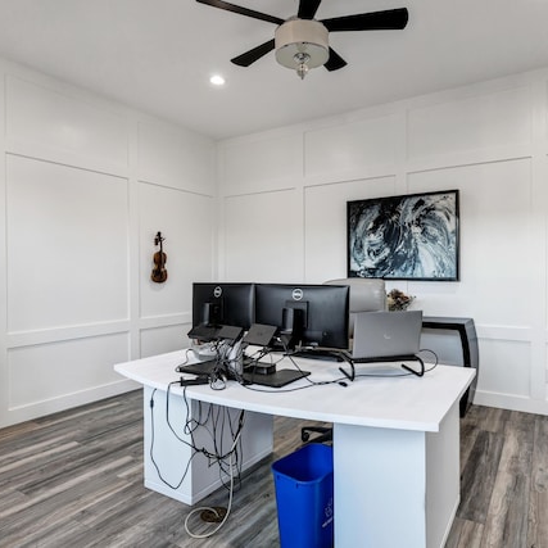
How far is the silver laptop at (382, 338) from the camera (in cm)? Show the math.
Endpoints: (352, 335), (420, 335)
Real size: about 32.7 cm
Apparent size = 420 - 352 = 68 px
Focal length: about 400 px
Depth = focal length * real size / apparent size = 400 * 32.7 / 68 = 192.4 cm
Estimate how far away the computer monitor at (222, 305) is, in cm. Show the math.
Endpoints: (191, 305), (253, 305)
Real size: about 33.3 cm
Apparent size = 253 - 191 = 62 px
Depth = focal length * real size / apparent size = 400 * 33.3 / 62 = 214.8 cm
